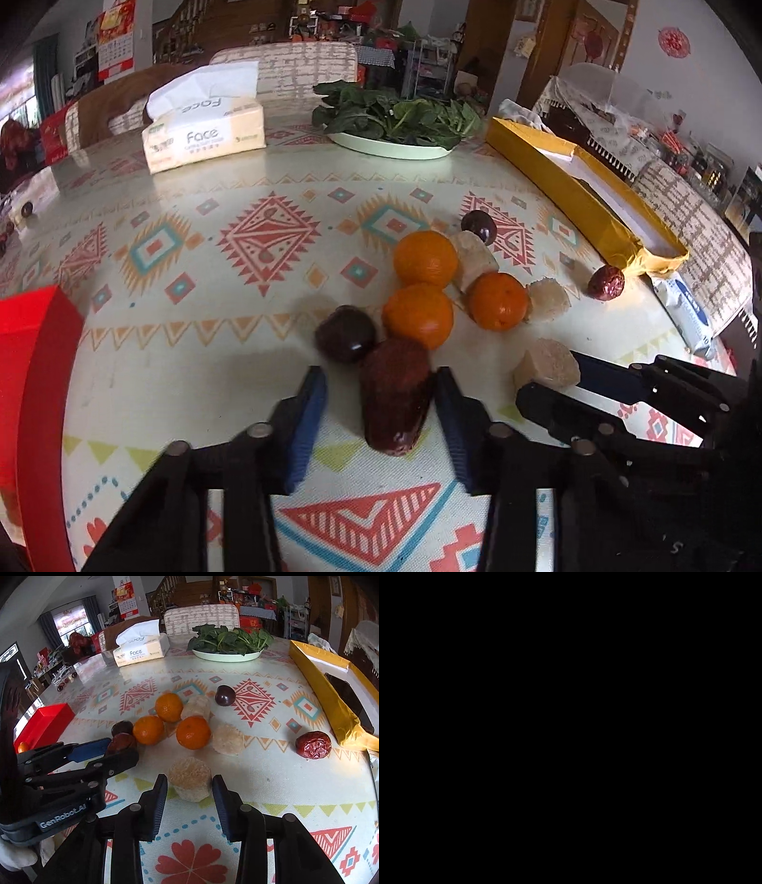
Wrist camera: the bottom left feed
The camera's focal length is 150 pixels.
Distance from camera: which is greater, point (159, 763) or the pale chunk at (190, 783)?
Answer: Point (159, 763), by depth.
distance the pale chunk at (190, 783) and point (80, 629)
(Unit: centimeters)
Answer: That's roughly 678 centimetres.
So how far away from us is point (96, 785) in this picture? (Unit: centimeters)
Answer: It's roughly 8 centimetres from the lens.
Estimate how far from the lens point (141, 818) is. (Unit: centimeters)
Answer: 7 centimetres.
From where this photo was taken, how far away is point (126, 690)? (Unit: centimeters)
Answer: 27 centimetres or so.
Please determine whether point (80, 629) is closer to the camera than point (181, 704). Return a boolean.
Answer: False
